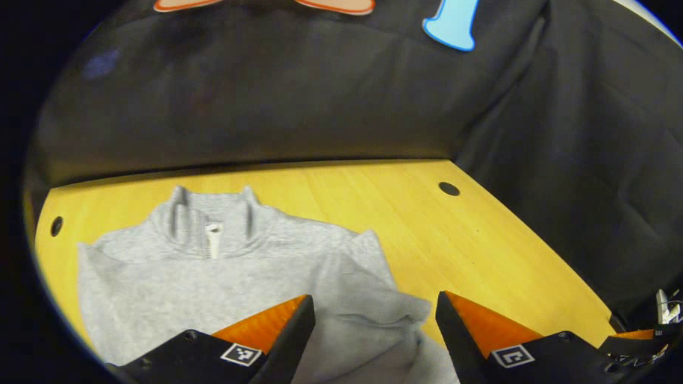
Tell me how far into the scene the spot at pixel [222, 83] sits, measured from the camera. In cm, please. 26.1 centimeters
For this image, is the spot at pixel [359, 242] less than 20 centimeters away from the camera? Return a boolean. false
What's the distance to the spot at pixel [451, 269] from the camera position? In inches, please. 10.9 inches
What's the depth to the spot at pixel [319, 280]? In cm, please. 22.2 centimeters
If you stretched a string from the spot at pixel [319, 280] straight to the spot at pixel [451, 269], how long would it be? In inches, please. 7.0 inches
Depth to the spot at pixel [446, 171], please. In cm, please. 52.6 centimeters
